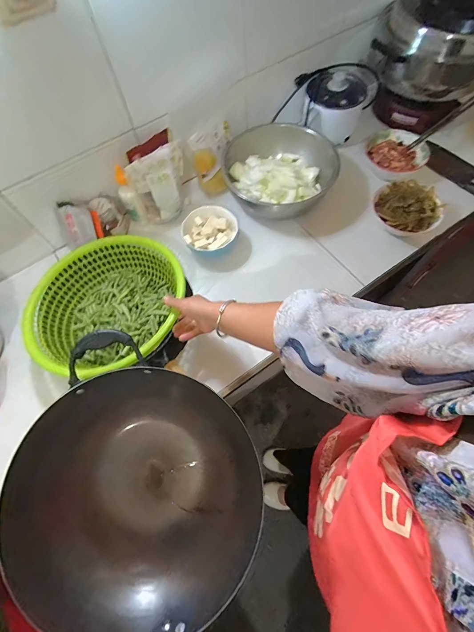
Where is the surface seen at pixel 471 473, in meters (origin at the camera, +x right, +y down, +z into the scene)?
(0.150, 0.101, 0.191)

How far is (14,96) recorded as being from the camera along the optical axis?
0.550m

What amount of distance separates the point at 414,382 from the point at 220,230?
2.002 feet

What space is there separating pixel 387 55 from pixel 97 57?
0.743 meters

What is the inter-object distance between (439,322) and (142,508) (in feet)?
1.632

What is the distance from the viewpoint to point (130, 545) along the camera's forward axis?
0.451m

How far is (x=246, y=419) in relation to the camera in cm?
126.6

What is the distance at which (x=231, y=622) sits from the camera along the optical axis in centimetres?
107.6

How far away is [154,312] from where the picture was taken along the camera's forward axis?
2.205 feet

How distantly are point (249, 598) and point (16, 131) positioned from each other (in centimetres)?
157.9

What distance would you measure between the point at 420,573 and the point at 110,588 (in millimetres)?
418

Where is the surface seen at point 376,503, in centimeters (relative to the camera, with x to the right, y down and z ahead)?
(11.9, 16.1, 25.4)

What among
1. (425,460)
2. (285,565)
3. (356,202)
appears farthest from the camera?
(285,565)

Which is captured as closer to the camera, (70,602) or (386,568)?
(386,568)

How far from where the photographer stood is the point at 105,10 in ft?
1.718

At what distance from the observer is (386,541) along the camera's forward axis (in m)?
0.236

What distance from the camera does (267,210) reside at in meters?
0.777

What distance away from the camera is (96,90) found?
0.612 metres

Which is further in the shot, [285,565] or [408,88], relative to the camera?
[285,565]

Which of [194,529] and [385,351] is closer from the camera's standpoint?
[385,351]

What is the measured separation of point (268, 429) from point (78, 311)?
880 mm

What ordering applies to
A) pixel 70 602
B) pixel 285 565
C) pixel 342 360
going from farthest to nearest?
pixel 285 565, pixel 70 602, pixel 342 360

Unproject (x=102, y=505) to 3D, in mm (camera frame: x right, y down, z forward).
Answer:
(-210, 296, 462)
